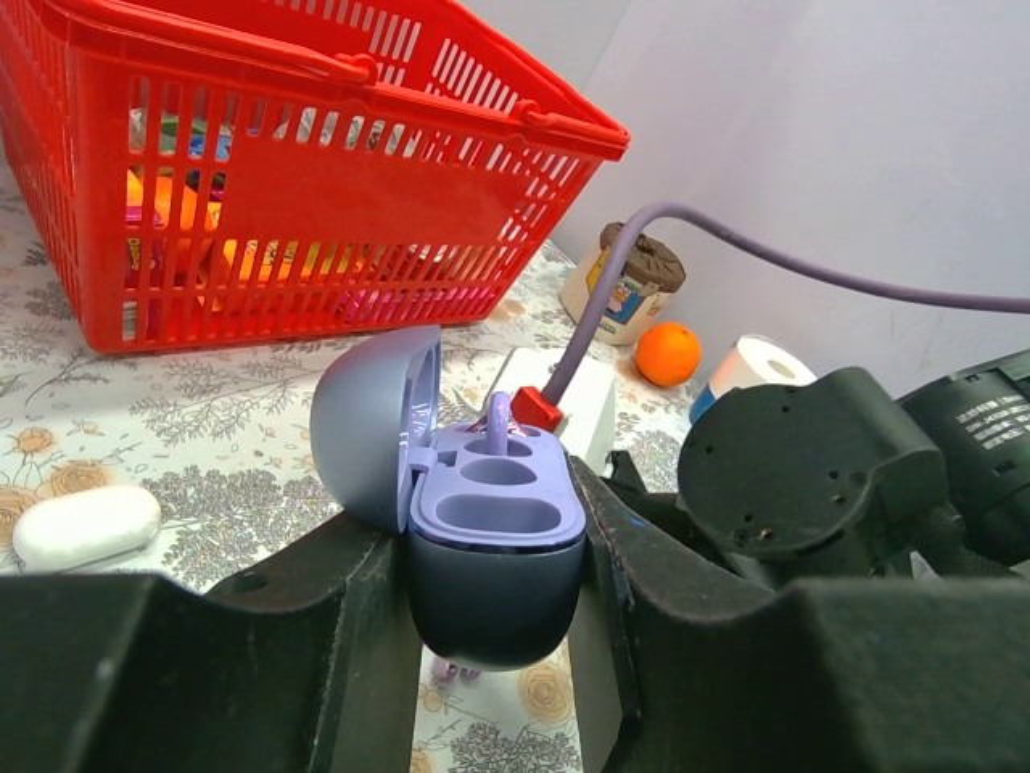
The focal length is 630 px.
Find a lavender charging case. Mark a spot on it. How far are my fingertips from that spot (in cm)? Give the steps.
Where the fingertips would meet: at (496, 468), depth ≈ 14.9 cm
Lavender charging case: at (488, 514), depth ≈ 10.0 cm
Ahead = object depth - fingertip depth = 10.0 - 14.9 = -4.9 cm
Right of the fingertips ≈ -0.1 cm
Down from the fingertips ≈ 0.1 cm
Straight-line distance = sqrt(ahead^2 + right^2 + down^2) = sqrt((-4.9)^2 + (-0.1)^2 + 0.1^2) = 4.9 cm
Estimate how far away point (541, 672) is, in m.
0.407
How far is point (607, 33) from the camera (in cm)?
88.4
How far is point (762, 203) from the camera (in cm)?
78.3
